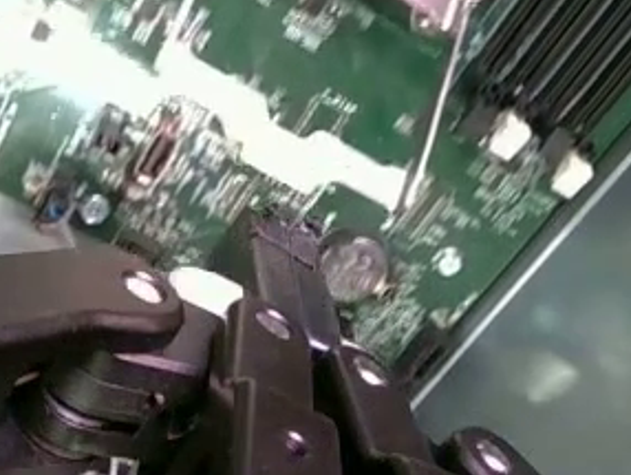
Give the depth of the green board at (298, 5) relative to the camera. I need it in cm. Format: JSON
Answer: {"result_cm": 21.9}
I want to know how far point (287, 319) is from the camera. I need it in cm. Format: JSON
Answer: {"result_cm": 12.8}
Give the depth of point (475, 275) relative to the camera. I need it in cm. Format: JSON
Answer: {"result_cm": 26.1}
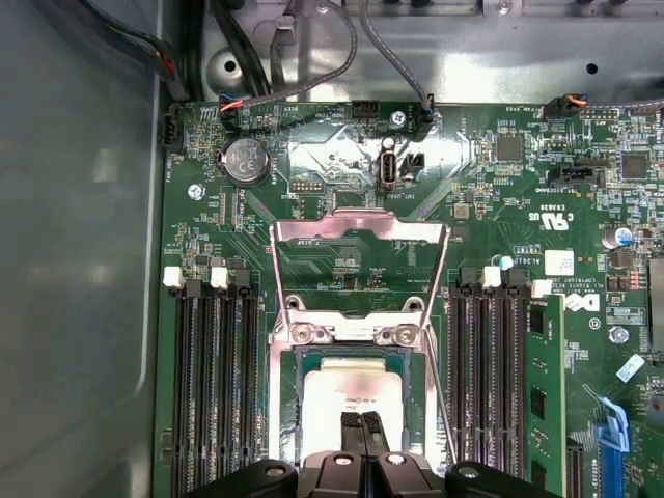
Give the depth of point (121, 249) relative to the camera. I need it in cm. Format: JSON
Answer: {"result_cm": 16.5}
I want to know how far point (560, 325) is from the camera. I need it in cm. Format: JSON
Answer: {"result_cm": 15.3}
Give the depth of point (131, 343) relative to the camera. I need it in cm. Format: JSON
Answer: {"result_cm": 17.3}
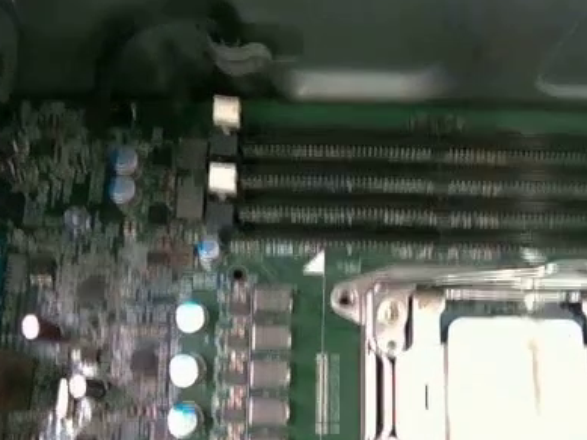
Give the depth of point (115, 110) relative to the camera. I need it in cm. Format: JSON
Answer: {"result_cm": 19.3}
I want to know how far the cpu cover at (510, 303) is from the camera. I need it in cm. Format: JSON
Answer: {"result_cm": 17.0}
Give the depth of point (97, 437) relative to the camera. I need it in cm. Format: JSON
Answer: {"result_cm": 16.4}
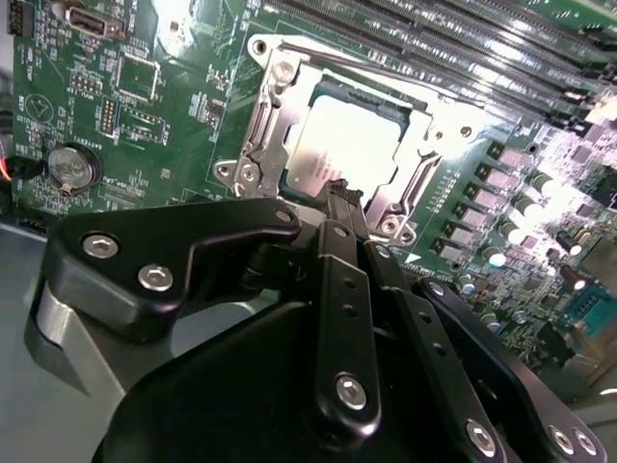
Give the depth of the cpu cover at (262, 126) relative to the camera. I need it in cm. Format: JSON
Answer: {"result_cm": 16.2}
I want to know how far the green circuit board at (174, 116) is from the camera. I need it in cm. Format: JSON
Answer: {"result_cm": 16.7}
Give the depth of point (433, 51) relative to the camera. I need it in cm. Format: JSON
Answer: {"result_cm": 14.9}
